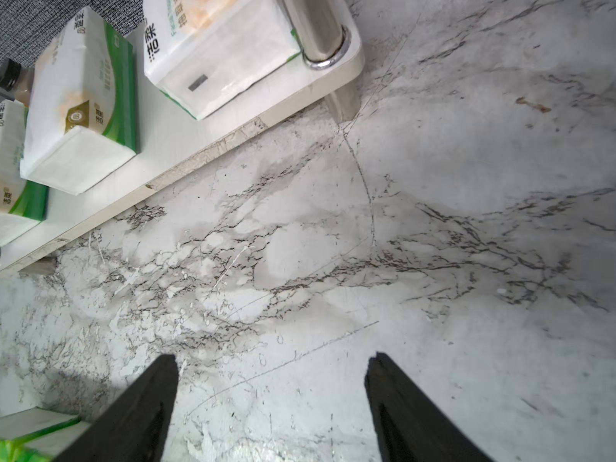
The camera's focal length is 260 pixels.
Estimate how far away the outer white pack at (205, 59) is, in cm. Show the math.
Actual span ≈ 9.3 cm
Edges: (143, 59), (289, 59)
Span in pixels = 289 - 143 = 146 px
Distance from the camera = focal length * actual span / span in pixels = 260 * 9.3 / 146 = 16.6 cm
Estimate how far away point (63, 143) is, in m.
0.206
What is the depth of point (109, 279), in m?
0.330
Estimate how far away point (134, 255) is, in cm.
31.8
